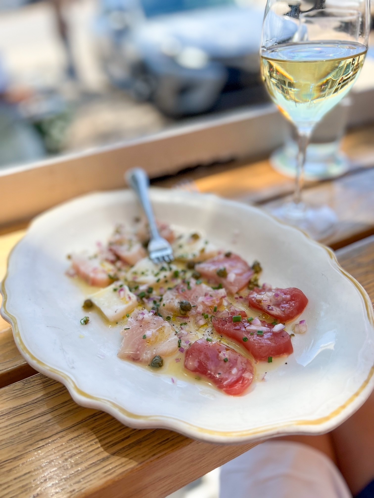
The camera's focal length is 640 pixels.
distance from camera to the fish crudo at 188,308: 18 inches
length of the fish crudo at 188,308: 7 inches
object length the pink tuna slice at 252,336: 2 inches
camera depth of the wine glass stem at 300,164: 22 inches
